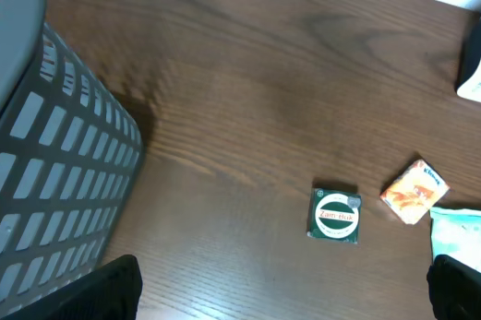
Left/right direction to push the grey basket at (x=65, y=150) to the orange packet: right.
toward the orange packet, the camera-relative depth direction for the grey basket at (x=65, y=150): farther
